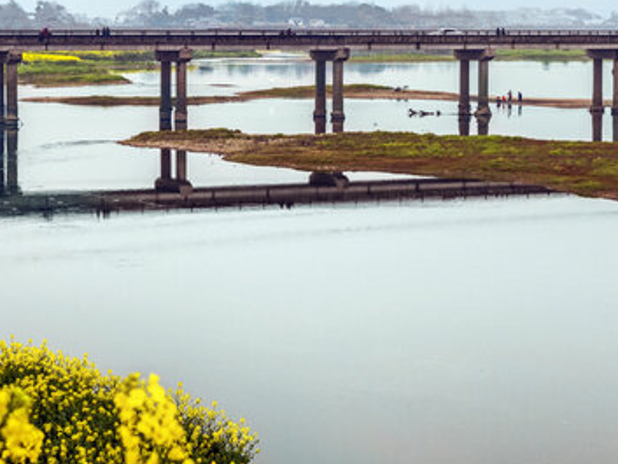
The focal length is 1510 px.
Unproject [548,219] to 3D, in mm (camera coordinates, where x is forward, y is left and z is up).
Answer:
(65780, -10478, 536)

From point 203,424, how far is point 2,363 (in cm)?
550

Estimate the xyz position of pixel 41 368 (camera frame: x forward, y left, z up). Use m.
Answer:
(33.08, 5.86, -2.98)

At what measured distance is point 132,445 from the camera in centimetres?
1184

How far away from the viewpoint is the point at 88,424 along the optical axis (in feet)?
94.9

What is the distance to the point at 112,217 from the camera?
6639cm

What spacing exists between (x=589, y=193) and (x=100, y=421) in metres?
49.2

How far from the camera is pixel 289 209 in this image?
6919 cm

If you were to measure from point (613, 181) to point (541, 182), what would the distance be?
3.75 m

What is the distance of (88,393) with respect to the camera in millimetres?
30817

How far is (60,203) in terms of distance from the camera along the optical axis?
7060cm

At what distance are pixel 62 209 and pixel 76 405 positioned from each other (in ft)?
129

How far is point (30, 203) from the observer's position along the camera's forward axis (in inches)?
2775

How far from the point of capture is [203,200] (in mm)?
72160

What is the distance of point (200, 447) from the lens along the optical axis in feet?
94.3

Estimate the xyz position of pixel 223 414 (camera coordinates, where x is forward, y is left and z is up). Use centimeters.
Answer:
(3277, 186, -395)
